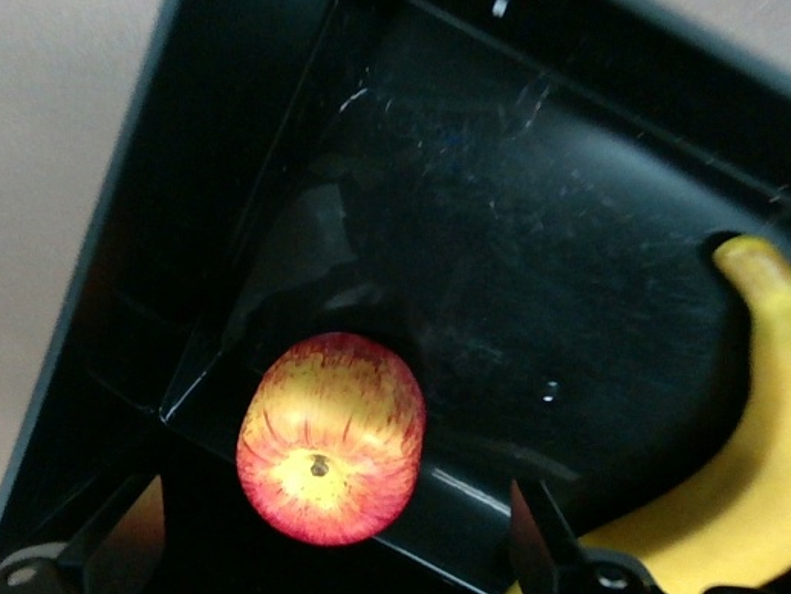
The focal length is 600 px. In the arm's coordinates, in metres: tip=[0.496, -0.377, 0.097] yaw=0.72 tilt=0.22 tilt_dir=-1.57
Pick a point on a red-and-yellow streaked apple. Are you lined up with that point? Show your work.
Red-and-yellow streaked apple: pixel (331, 440)
Where the gripper would land: (358, 446)
Offset right in the image: about -0.009 m
Offset up in the image: about 0.003 m
Image right, in the arm's axes = (cos(yaw), sin(yaw)) = (cos(0.72), sin(0.72)) = (0.752, 0.659)
Image up, in the arm's axes = (-sin(yaw), cos(yaw)) = (-0.659, 0.752)
Move = offset right * image right + offset up * image up = -0.009 * (0.752, 0.659) + 0.003 * (-0.659, 0.752) = (-0.009, -0.004) m
Goal = tip + move = (0.496, -0.377) + (-0.009, -0.004) = (0.487, -0.381) m
Distance to move = sqrt((-0.009)^2 + (-0.004)^2) = 0.010 m
Lined up (within 0.02 m)? 0.010 < 0.02, so yes
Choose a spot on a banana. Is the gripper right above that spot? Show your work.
Banana: pixel (784, 449)
Where the gripper would land: (358, 446)
Offset right in the image: about 0.146 m
Offset up in the image: about -0.007 m
Image right, in the arm's axes = (cos(yaw), sin(yaw)) = (cos(0.72), sin(0.72)) = (0.752, 0.659)
Image up, in the arm's axes = (-sin(yaw), cos(yaw)) = (-0.659, 0.752)
Move = offset right * image right + offset up * image up = 0.146 * (0.752, 0.659) + (-0.007) * (-0.659, 0.752) = (0.114, 0.091) m
Goal = tip + move = (0.496, -0.377) + (0.114, 0.091) = (0.610, -0.286) m
Distance to move = sqrt(0.114^2 + 0.091^2) = 0.146 m
Lined up (within 0.02 m)? 0.146 >= 0.02, so no
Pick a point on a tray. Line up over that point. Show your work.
Tray: pixel (536, 218)
Where the gripper would land: (358, 446)
Offset right in the image: about 0.061 m
Offset up in the image: about 0.069 m
Image right, in the arm's axes = (cos(yaw), sin(yaw)) = (cos(0.72), sin(0.72)) = (0.752, 0.659)
Image up, in the arm's axes = (-sin(yaw), cos(yaw)) = (-0.659, 0.752)
Move = offset right * image right + offset up * image up = 0.061 * (0.752, 0.659) + 0.069 * (-0.659, 0.752) = (0.000, 0.092) m
Goal = tip + move = (0.496, -0.377) + (0.000, 0.092) = (0.496, -0.285) m
Distance to move = sqrt(0.000^2 + 0.092^2) = 0.092 m
Lined up already (within 0.02 m)? 0.092 >= 0.02, so no
